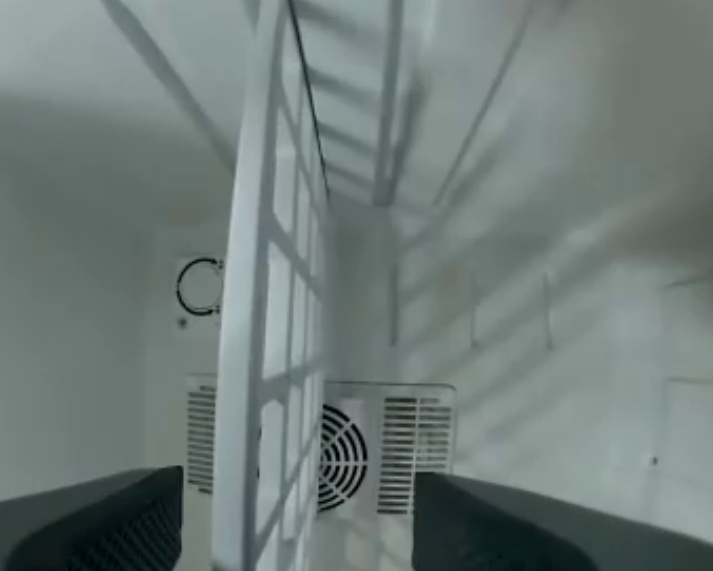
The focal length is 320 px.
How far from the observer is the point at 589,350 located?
22.7 cm

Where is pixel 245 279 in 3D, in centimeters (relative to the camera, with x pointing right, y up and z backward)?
(-1.9, 0.1, -5.2)

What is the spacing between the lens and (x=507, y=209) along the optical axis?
0.21 meters

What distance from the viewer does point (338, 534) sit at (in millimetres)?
193

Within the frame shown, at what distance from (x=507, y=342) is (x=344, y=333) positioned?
0.390 feet

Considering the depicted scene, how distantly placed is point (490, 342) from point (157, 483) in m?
0.22

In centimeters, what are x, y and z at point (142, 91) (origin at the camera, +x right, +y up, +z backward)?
(-8.1, 8.1, -10.1)

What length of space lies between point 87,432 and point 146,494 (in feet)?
0.50

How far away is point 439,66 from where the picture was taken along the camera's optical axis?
0.343ft

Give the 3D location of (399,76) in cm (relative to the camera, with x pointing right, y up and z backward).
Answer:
(1.8, 7.7, -11.0)

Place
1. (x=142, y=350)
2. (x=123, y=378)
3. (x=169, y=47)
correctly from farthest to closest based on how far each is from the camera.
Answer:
1. (x=142, y=350)
2. (x=123, y=378)
3. (x=169, y=47)

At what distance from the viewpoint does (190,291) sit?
224 millimetres

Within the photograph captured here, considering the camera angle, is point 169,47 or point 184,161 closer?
point 169,47

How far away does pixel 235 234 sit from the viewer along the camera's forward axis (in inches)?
2.09

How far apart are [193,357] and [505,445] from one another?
244 millimetres

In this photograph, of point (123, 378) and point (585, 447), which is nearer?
point (123, 378)

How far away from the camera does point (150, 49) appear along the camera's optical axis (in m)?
0.08

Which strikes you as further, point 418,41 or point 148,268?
point 148,268

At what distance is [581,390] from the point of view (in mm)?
223

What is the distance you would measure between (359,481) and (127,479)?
18.3 centimetres

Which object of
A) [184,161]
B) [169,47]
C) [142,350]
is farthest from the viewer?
[142,350]

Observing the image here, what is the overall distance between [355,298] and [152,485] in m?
0.18

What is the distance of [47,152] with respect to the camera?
0.369 ft
